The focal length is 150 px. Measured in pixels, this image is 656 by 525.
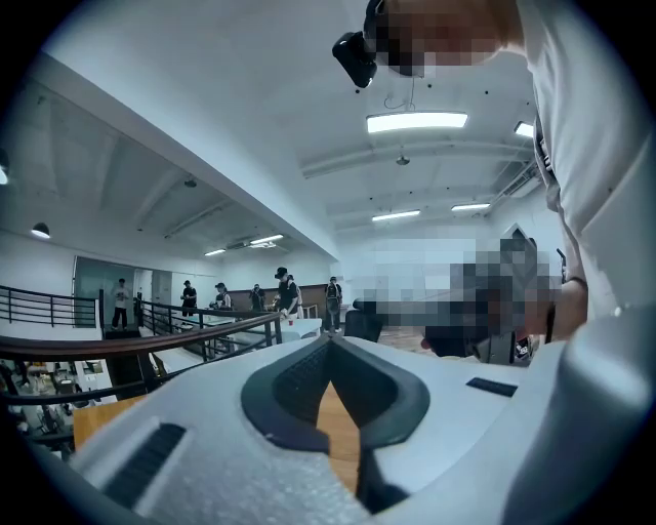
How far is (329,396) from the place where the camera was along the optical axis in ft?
1.858

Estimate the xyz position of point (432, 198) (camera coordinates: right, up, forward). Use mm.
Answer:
(2904, 1773, 3740)

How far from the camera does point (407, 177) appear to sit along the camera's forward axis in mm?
3205

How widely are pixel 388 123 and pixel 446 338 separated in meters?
2.031

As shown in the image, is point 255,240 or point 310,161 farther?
point 255,240

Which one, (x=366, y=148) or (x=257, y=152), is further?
(x=366, y=148)

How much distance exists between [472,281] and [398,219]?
5.355 metres

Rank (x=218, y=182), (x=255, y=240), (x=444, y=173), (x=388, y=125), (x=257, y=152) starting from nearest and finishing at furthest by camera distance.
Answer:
(x=218, y=182), (x=388, y=125), (x=257, y=152), (x=444, y=173), (x=255, y=240)

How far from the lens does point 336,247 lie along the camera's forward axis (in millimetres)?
5253

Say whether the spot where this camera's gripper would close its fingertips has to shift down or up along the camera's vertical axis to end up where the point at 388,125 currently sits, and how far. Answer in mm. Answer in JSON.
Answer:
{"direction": "up", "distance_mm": 1553}

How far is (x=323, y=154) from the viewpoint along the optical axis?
8.343 feet

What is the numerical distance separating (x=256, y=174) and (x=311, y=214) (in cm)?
167.1

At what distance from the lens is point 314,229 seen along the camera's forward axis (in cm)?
316.4

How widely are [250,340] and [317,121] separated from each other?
337.2cm

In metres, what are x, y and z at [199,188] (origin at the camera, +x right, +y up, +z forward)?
(-2.947, 1.655, 2.710)

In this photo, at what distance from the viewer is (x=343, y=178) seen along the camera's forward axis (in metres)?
3.216

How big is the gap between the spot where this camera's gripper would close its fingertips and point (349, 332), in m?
1.788

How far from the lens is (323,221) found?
3943 mm

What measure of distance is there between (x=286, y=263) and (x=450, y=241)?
5995 mm

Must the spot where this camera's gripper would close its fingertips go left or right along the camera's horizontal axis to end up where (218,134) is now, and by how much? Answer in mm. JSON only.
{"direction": "left", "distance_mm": 962}

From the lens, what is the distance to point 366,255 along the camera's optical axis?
5145 millimetres

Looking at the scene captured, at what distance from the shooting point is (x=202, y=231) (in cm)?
458.1

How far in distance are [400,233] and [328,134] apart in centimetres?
391.1

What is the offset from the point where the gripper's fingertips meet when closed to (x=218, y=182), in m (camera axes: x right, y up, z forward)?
(-0.971, 0.743, 0.987)

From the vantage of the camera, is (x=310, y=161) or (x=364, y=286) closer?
(x=310, y=161)

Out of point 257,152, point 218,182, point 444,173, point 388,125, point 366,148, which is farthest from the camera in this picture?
point 444,173

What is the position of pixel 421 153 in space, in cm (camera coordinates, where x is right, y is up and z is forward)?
(173.1, 202.0, 230.1)
